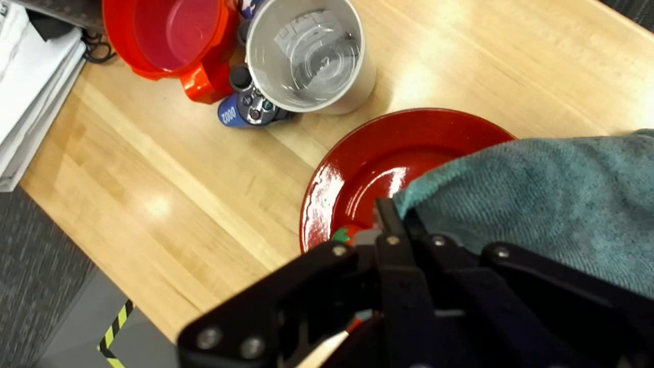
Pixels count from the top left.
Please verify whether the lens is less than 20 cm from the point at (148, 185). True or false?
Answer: False
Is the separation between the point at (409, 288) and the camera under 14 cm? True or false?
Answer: True
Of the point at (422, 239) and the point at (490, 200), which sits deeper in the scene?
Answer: The point at (490, 200)
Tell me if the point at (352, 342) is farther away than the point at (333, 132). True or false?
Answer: False
